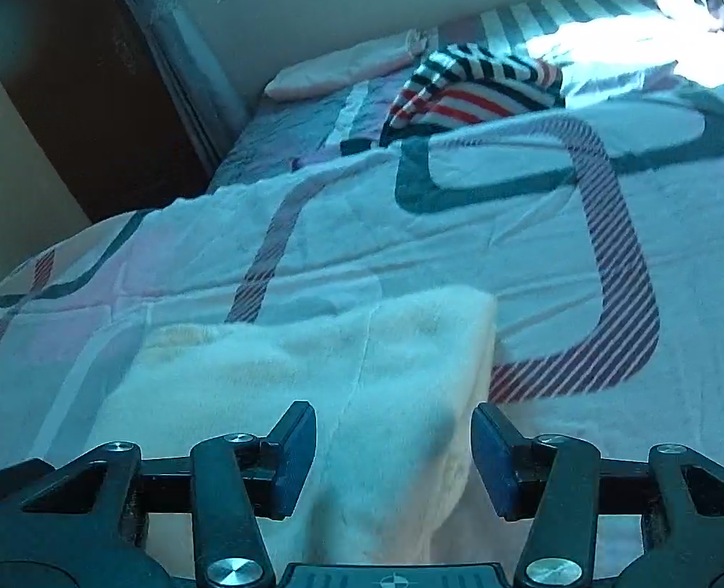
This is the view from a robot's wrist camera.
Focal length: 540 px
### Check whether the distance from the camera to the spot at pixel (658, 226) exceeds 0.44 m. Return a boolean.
False

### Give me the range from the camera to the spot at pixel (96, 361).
37.7 cm.

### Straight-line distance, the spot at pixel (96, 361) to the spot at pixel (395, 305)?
The distance is about 25.6 cm.

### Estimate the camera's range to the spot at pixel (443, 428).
Roughly 17.2 cm from the viewpoint.

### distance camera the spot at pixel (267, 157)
Around 134.3 cm.

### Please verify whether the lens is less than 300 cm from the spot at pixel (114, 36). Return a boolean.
True

